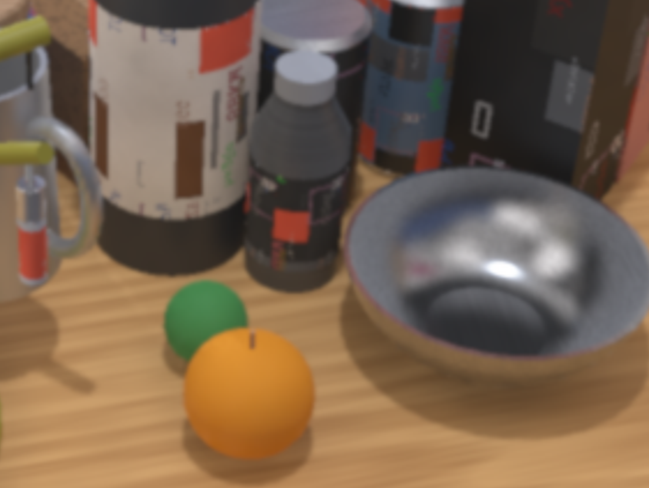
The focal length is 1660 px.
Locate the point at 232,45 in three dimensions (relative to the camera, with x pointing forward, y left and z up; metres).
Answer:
(0.818, 0.045, 0.098)

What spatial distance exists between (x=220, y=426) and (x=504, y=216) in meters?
0.230

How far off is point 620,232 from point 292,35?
0.196 meters

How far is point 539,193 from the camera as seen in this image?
906mm

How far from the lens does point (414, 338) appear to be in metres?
0.801

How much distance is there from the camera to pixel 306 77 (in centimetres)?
82.6

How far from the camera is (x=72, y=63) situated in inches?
35.40

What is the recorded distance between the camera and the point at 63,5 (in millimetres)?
931

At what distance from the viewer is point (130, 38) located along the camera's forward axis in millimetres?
806

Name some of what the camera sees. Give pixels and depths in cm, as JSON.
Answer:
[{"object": "box", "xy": [555, 24], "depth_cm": 86.4}, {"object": "bowl", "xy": [497, 274], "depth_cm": 90.9}]

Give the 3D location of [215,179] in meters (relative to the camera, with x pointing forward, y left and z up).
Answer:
(0.864, 0.056, 0.034)

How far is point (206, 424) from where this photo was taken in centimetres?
76.7

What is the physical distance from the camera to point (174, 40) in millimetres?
802
